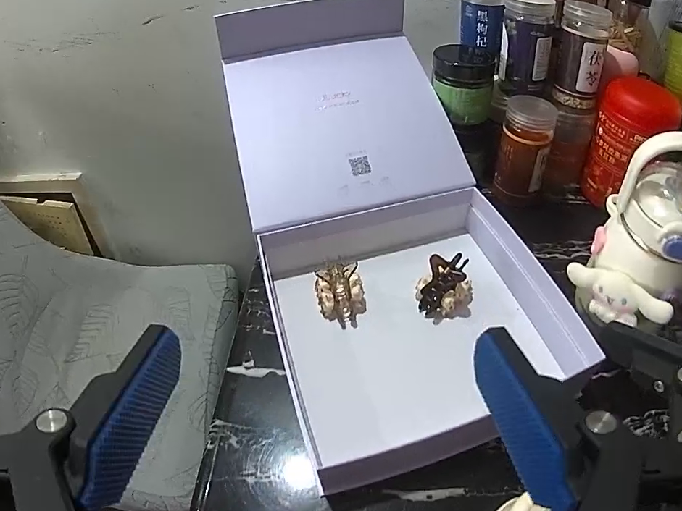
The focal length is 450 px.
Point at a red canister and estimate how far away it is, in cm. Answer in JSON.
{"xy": [630, 137], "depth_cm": 40.5}
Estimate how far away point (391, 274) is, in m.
0.42
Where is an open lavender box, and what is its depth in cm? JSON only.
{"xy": [532, 278], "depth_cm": 35.9}
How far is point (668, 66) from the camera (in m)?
0.45
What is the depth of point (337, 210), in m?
0.41
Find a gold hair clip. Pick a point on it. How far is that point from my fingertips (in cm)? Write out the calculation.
Where the fingertips would meet: at (329, 322), depth ≈ 13.1 cm
Gold hair clip: at (340, 293), depth ≈ 38.7 cm
Forward = object depth - fingertip depth = 38.7 - 13.1 = 25.6 cm
Right of the fingertips ≈ 0.9 cm
Down from the fingertips ≈ 4.2 cm
Total distance = √(forward² + right² + down²) = √(25.6² + 0.9² + 4.2²) = 26.0 cm
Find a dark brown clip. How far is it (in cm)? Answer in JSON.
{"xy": [443, 289], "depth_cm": 37.5}
